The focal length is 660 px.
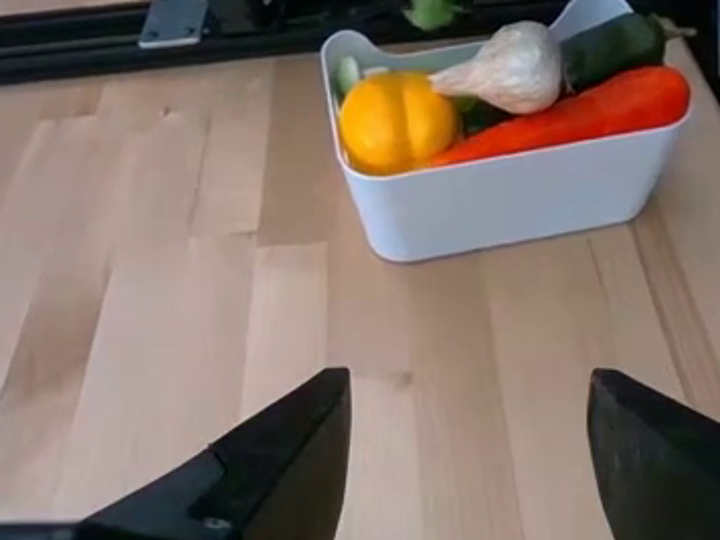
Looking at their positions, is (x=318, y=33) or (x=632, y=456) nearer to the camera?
(x=632, y=456)

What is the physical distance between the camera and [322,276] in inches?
15.86

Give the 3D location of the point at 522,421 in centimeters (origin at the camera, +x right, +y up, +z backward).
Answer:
(8.3, -7.8, -32.8)

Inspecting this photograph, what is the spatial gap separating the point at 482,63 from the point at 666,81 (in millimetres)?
98

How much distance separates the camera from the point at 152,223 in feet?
1.471

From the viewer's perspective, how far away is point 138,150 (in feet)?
1.623

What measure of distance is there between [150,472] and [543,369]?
21.1cm

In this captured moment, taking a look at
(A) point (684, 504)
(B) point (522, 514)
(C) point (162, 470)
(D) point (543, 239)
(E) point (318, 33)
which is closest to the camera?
(A) point (684, 504)

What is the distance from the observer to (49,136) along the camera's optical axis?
1.698 feet

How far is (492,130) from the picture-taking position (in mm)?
341

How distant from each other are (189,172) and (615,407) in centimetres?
42.5

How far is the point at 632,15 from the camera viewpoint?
357 mm

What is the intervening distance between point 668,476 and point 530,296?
304 millimetres

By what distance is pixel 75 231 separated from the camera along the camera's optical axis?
0.454 metres

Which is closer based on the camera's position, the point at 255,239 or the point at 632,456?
the point at 632,456

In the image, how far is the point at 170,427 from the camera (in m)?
0.355

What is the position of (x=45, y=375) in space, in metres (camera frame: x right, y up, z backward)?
(-0.178, -0.060, -0.386)
